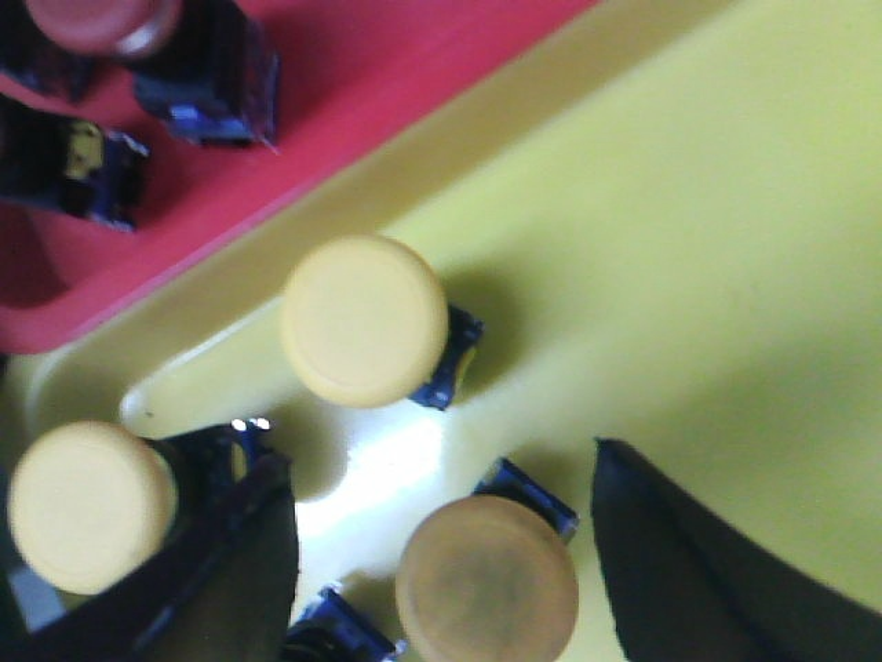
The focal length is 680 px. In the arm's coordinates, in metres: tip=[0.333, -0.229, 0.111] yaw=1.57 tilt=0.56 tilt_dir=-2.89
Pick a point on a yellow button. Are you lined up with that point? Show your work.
Yellow button: at (363, 302)
Going straight down, the gripper lands at: (482, 485)
Gap right in the image ≈ -0.023 m
Gap up in the image ≈ 0.040 m
Image right, in the arm's axes = (cos(yaw), sin(yaw)) = (cos(1.57), sin(1.57)) = (0.001, 1.000)
Image up, in the arm's axes = (-sin(yaw), cos(yaw)) = (-1.000, 0.001)
Move = gap right × image right + gap up × image up = -0.023 × (0.001, 1.000) + 0.040 × (-1.000, 0.001) = (-0.040, -0.023) m
Target = tip + move = (0.333, -0.229) + (-0.040, -0.023) = (0.293, -0.252) m
Distance to move = √((-0.040)² + (-0.023)²) = 0.046 m
Lined up (within 0.02 m)? 0.046 ≥ 0.02, so no
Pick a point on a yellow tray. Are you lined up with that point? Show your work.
Yellow tray: at (651, 203)
Going straight down, the gripper lands at: (482, 485)
Gap right in the image ≈ 0.050 m
Gap up in the image ≈ 0.083 m
Image right, in the arm's axes = (cos(yaw), sin(yaw)) = (cos(1.57), sin(1.57)) = (0.001, 1.000)
Image up, in the arm's axes = (-sin(yaw), cos(yaw)) = (-1.000, 0.001)
Move = gap right × image right + gap up × image up = 0.050 × (0.001, 1.000) + 0.083 × (-1.000, 0.001) = (-0.083, 0.050) m
Target = tip + move = (0.333, -0.229) + (-0.083, 0.050) = (0.250, -0.179) m
Distance to move = √((-0.083)² + 0.050²) = 0.097 m
Lined up (within 0.02 m)? 0.097 ≥ 0.02, so no
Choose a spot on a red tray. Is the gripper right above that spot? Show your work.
Red tray: at (368, 65)
Going straight down, the gripper lands at: (482, 485)
Gap right in the image ≈ -0.040 m
Gap up in the image ≈ 0.136 m
Image right, in the arm's axes = (cos(yaw), sin(yaw)) = (cos(1.57), sin(1.57)) = (0.001, 1.000)
Image up, in the arm's axes = (-sin(yaw), cos(yaw)) = (-1.000, 0.001)
Move = gap right × image right + gap up × image up = -0.040 × (0.001, 1.000) + 0.136 × (-1.000, 0.001) = (-0.136, -0.040) m
Target = tip + move = (0.333, -0.229) + (-0.136, -0.040) = (0.197, -0.269) m
Distance to move = √((-0.136)² + (-0.040)²) = 0.142 m
Lined up (within 0.02 m)? 0.142 ≥ 0.02, so no
